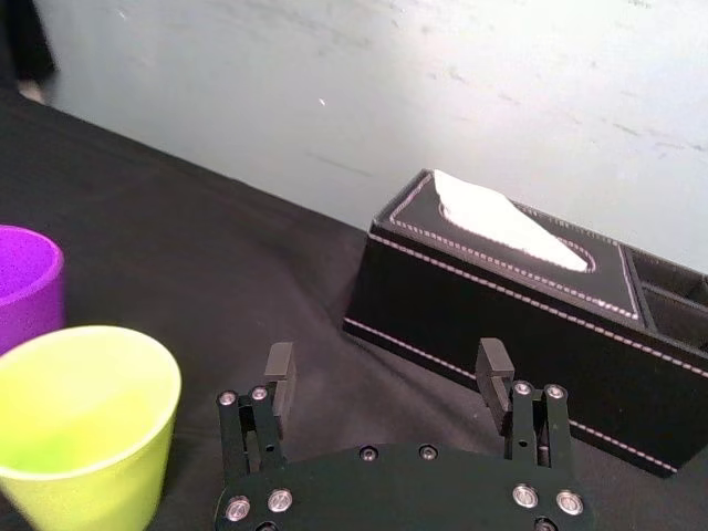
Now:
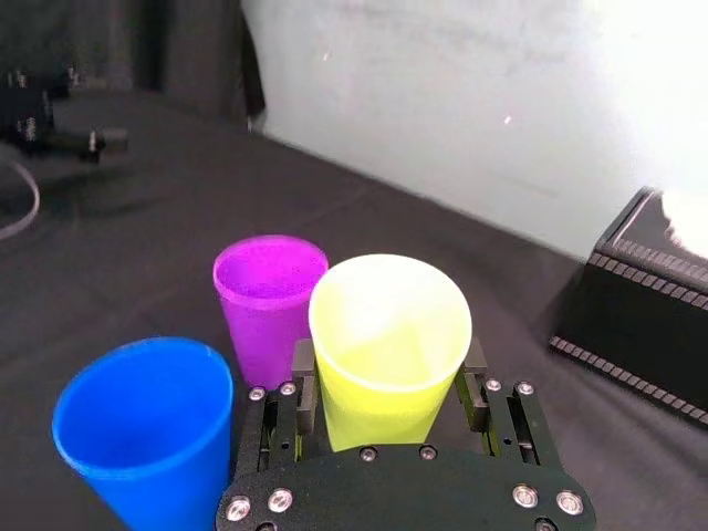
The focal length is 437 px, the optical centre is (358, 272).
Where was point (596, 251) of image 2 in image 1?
[375, 226]
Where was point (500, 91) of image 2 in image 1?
[312, 73]
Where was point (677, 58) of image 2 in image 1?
[459, 56]
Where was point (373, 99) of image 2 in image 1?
[182, 71]
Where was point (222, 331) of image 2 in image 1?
out of view
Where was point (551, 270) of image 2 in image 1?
[352, 251]
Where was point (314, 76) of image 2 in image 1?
[110, 39]
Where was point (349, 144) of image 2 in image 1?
[159, 120]
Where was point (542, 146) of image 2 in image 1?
[354, 131]
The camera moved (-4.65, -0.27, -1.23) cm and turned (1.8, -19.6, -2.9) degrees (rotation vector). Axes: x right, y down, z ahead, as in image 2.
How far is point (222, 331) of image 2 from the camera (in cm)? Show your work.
Same point in image 1: out of view, so can't triangulate
Estimated depth: about 31.7 cm
